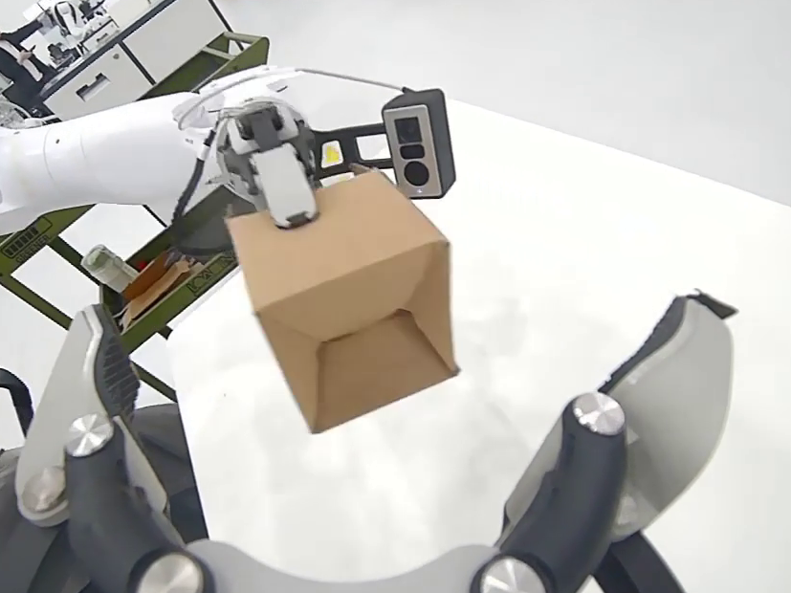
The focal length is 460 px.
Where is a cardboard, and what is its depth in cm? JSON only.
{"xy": [349, 294], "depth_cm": 18.5}
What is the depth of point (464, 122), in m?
0.681
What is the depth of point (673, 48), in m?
1.571
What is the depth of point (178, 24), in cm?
146.6
